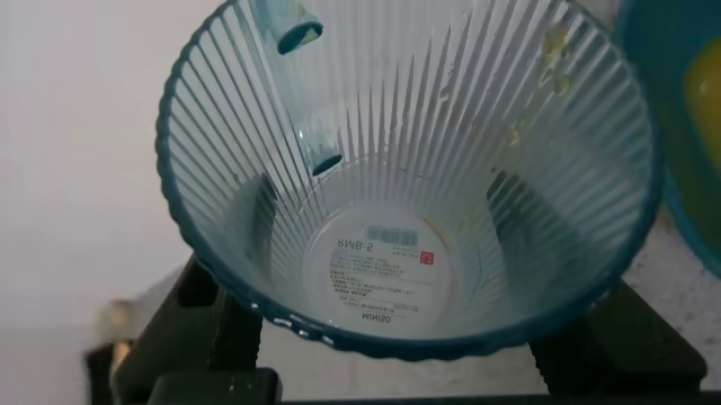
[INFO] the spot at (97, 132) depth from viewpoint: 0.371 m.
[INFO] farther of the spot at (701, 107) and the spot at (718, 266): The spot at (701, 107).
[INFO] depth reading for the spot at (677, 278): 0.224 m.
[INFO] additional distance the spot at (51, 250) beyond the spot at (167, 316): 0.332 m.
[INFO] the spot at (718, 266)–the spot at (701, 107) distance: 0.100 m.
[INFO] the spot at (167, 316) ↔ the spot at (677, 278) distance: 0.284 m.
